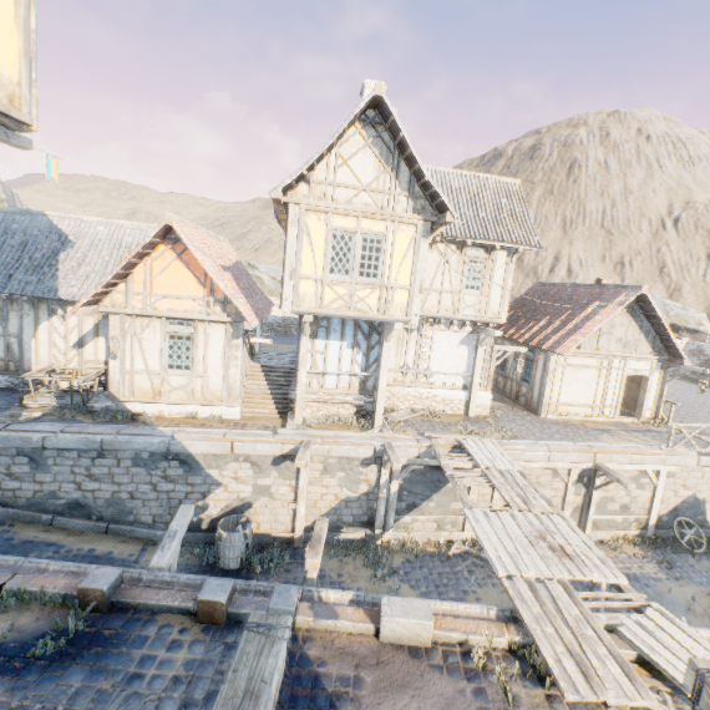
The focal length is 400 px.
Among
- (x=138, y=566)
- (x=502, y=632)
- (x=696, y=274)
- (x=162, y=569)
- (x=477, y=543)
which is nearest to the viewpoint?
(x=502, y=632)

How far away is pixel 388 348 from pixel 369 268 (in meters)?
2.93

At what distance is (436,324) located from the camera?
16.0 meters

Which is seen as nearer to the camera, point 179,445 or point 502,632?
point 502,632

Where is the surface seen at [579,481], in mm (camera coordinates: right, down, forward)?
(7946, 4420, 13980)

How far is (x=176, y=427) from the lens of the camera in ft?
40.9

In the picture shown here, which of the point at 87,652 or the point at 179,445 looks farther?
the point at 179,445

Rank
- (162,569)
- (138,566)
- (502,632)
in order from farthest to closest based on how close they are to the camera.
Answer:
(138,566) → (162,569) → (502,632)

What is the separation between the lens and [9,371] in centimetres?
1493

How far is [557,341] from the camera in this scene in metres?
16.8

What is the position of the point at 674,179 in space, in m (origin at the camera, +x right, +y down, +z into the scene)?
(57.68, -31.73, 68.71)

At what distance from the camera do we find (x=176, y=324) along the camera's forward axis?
1310 centimetres

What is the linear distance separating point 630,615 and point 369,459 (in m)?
7.57

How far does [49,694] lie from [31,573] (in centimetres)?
234

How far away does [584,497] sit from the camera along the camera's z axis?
46.4 feet

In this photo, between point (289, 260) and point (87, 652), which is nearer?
point (87, 652)

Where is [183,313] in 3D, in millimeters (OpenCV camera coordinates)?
(-5449, -1373, 12875)

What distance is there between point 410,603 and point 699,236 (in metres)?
74.6

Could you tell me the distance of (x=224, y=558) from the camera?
37.5ft

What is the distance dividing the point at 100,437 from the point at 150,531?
316cm

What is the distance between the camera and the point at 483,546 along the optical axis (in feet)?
25.5

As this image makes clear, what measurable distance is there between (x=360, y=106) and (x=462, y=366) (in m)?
10.5

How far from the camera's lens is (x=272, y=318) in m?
33.6
